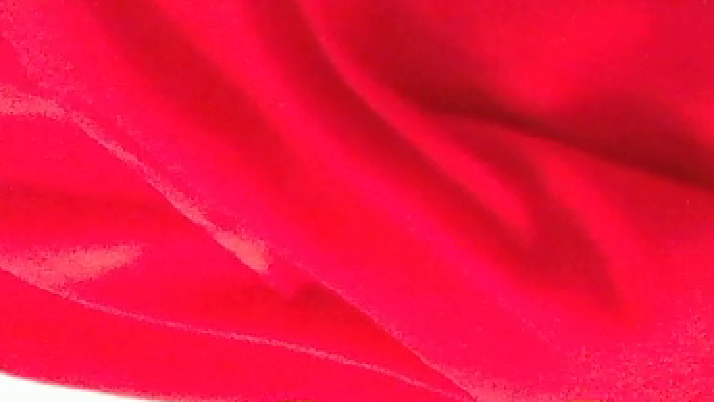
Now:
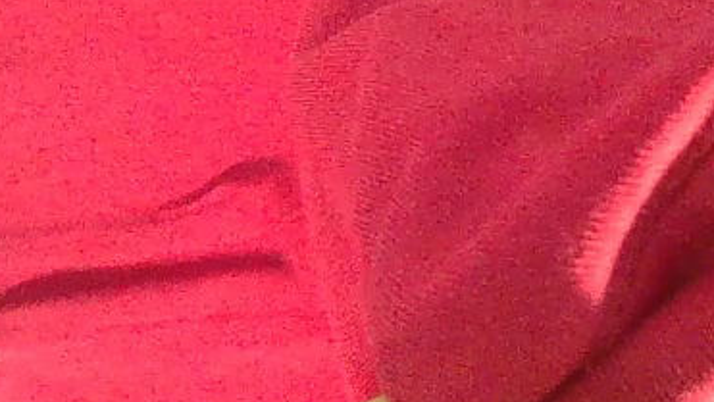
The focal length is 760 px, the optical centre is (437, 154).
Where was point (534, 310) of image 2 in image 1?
moved
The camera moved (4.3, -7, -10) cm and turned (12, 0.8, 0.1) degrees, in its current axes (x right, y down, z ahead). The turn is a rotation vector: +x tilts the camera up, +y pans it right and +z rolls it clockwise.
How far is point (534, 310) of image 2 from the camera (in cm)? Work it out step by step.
Same point in image 1: it moved, so can't triangulate
Estimated depth ≈ 7.1 cm
